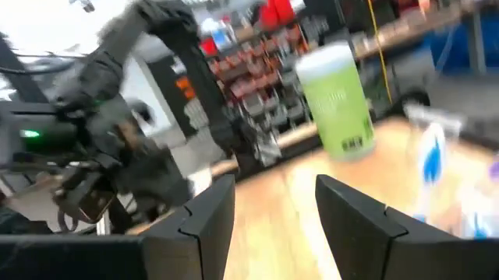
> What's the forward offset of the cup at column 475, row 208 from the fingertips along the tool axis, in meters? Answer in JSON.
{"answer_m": 0.158}
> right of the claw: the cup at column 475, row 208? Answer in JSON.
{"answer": true}
